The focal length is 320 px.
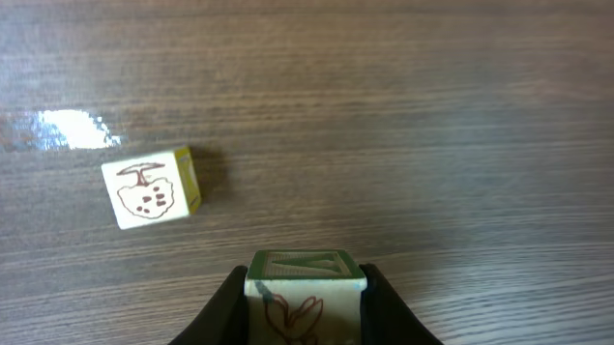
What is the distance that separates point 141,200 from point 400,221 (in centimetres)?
13.8

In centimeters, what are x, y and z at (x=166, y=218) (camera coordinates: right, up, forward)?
(-6.1, -2.0, 13.6)

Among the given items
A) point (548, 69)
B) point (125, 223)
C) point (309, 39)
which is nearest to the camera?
point (125, 223)

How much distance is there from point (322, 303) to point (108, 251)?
0.459 feet

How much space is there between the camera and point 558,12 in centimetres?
17.9

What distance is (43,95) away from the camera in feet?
0.487

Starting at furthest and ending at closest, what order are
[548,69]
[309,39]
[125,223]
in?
[548,69] → [309,39] → [125,223]

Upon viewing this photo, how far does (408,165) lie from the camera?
0.593ft

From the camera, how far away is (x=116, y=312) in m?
0.170

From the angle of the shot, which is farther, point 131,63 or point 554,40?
point 554,40

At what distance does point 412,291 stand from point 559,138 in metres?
0.132

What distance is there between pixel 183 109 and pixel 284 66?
5.6cm

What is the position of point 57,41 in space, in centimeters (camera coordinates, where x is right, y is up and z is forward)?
(-11.7, 6.2, 14.6)

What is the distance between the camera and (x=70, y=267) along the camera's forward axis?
163mm

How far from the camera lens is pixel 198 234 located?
0.557 feet

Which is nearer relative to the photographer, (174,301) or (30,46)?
(30,46)

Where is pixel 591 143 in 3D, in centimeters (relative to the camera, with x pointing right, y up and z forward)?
(18.0, 1.8, 19.6)

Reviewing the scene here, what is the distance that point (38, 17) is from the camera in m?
0.143

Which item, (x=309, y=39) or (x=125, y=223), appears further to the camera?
(x=309, y=39)

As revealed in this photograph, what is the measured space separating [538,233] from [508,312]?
0.188ft

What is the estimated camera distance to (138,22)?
14.9 cm

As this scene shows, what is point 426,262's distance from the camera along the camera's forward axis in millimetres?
193

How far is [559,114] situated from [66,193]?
0.281m
